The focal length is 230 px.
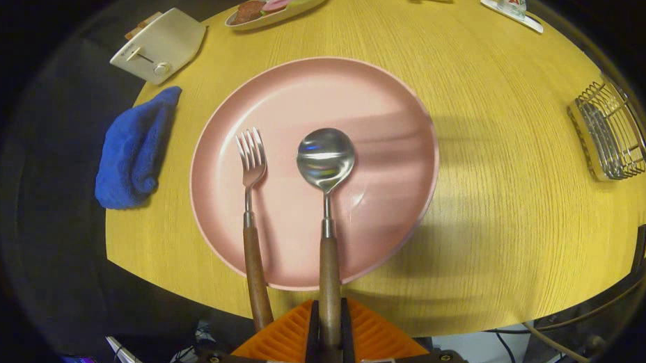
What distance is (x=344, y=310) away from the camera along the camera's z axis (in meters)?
0.107

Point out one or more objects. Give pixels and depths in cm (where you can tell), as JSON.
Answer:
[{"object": "pink plate", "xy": [381, 115], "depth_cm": 16.1}, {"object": "blue cloth", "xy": [134, 149]}, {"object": "white toaster", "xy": [159, 45]}, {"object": "fork", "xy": [253, 254], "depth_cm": 13.5}, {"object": "spoon", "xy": [326, 185], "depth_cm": 14.9}, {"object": "round yellow wooden table", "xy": [506, 219], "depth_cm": 12.2}]

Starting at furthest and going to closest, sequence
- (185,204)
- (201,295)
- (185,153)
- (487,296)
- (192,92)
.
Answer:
1. (192,92)
2. (185,153)
3. (185,204)
4. (201,295)
5. (487,296)

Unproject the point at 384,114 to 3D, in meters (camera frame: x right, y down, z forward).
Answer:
(0.045, -0.058, 0.159)

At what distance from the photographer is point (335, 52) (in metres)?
0.210

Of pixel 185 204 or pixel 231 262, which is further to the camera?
pixel 185 204

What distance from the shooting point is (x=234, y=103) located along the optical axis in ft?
0.625

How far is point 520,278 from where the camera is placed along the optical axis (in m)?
0.104

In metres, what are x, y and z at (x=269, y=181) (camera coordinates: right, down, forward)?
(-0.042, -0.001, 0.178)

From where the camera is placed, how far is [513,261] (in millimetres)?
111

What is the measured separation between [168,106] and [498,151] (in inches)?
14.13

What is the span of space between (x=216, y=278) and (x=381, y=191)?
0.536 ft

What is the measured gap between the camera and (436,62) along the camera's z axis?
0.575ft

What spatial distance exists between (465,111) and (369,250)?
0.149m

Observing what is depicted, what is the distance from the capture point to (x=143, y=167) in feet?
0.661

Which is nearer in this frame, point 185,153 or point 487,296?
point 487,296

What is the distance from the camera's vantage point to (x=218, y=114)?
0.609ft

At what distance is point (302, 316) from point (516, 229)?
16.2cm
